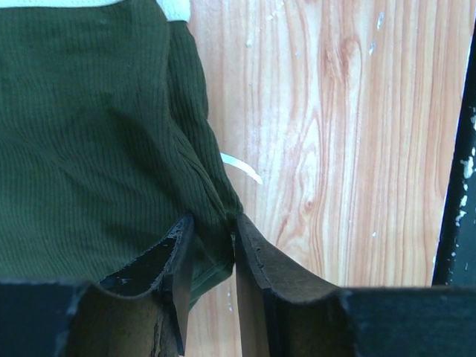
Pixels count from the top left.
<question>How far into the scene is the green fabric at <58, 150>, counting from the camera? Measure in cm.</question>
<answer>13.3 cm</answer>
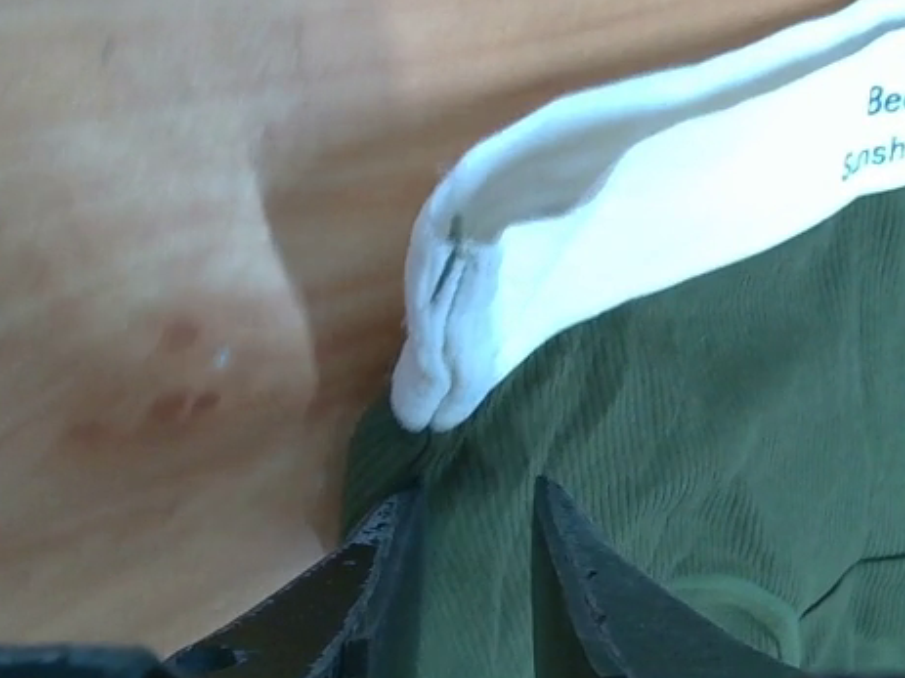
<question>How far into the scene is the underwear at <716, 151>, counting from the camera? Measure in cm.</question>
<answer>16.4 cm</answer>
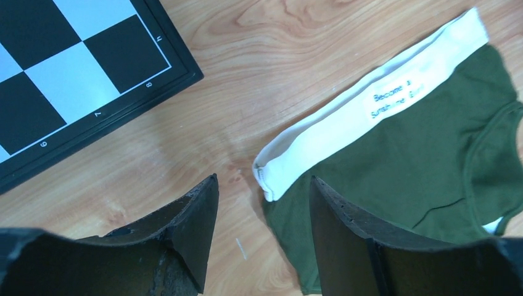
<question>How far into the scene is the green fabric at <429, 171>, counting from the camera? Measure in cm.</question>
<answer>26.3 cm</answer>
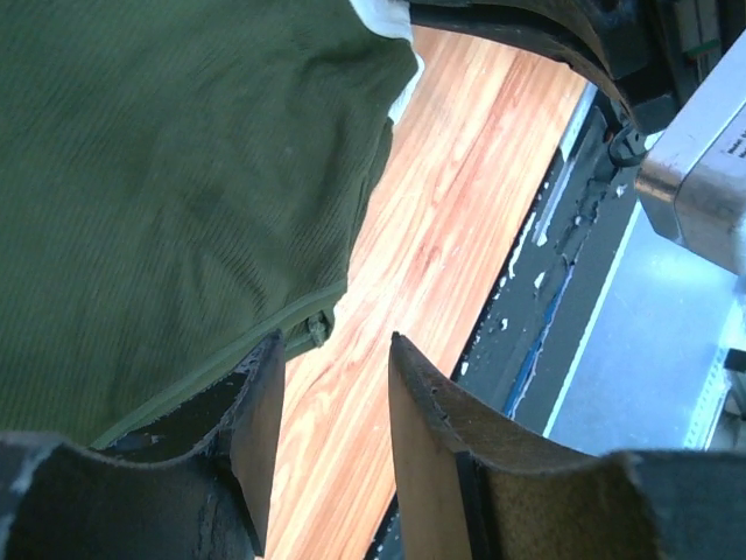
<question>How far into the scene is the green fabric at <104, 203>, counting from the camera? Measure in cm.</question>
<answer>15.5 cm</answer>
